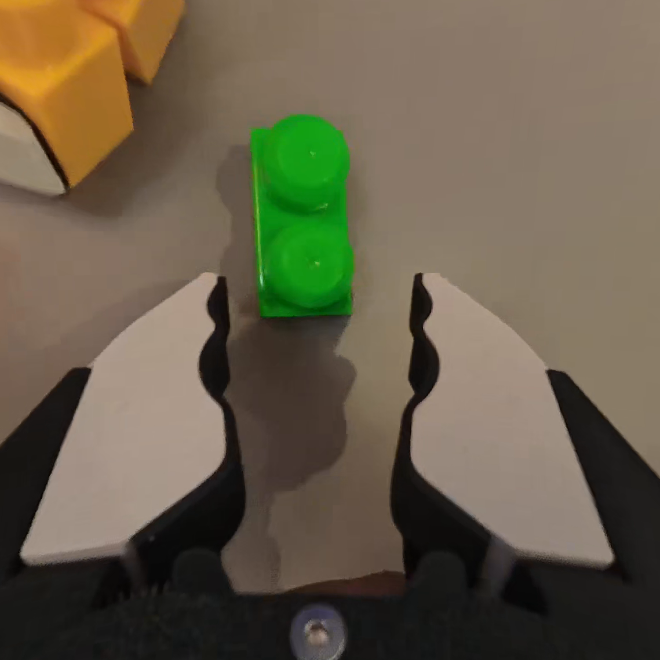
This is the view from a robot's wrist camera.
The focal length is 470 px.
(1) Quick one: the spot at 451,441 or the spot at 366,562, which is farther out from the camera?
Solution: the spot at 366,562
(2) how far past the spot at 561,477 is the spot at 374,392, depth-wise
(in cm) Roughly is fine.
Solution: 11 centimeters
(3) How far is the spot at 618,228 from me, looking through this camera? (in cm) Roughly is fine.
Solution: 20 centimeters
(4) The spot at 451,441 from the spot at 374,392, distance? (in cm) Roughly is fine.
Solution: 10 centimeters
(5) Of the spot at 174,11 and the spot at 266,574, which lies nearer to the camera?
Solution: the spot at 174,11
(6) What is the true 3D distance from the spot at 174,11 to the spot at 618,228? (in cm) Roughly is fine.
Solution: 19 centimeters
